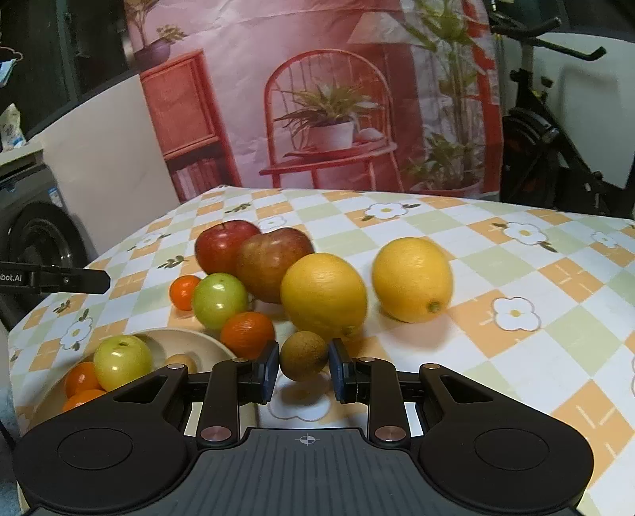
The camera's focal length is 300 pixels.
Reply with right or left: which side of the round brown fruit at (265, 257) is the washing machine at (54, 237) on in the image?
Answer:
Left.
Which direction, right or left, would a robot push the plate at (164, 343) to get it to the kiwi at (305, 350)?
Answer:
Right.
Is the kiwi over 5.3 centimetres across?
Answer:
No.
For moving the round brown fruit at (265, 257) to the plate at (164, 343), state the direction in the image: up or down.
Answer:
Down.
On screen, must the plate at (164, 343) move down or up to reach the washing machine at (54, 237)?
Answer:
Up.
